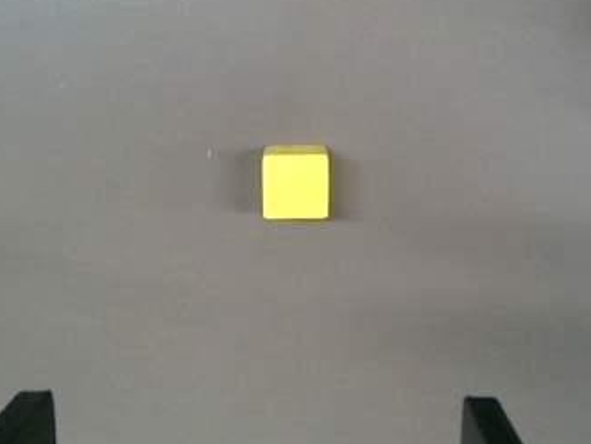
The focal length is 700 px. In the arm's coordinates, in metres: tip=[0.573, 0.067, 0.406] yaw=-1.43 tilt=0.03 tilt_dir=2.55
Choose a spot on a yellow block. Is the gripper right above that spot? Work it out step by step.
Yellow block: at (296, 169)
Where the gripper would land: (301, 175)
Offset right in the image ≈ -0.004 m
Offset up in the image ≈ 0.005 m
Image right, in the arm's axes = (cos(yaw), sin(yaw)) = (cos(-1.43), sin(-1.43)) = (0.140, -0.990)
Image up, in the arm's axes = (-sin(yaw), cos(yaw)) = (0.990, 0.140)
Move = offset right × image right + offset up × image up = -0.004 × (0.140, -0.990) + 0.005 × (0.990, 0.140) = (0.004, 0.005) m
Goal = tip + move = (0.573, 0.067) + (0.004, 0.005) = (0.577, 0.072) m
Length of the move = √(0.004² + 0.005²) = 0.006 m
Lined up (within 0.02 m)? 0.006 < 0.02, so yes
